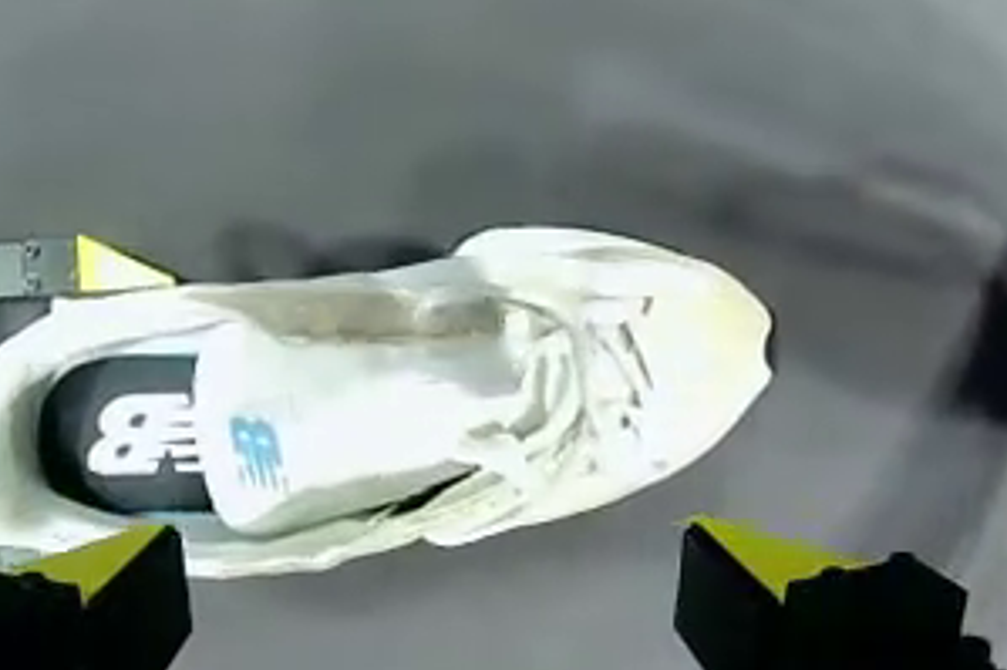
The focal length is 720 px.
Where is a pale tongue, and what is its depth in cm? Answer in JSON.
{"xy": [311, 462], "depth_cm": 19.8}
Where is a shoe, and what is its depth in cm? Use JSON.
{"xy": [419, 385], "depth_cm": 20.3}
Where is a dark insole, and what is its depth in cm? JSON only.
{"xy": [109, 429], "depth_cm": 22.8}
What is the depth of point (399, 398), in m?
0.202
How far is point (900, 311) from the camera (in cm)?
31.3
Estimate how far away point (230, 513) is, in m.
0.199
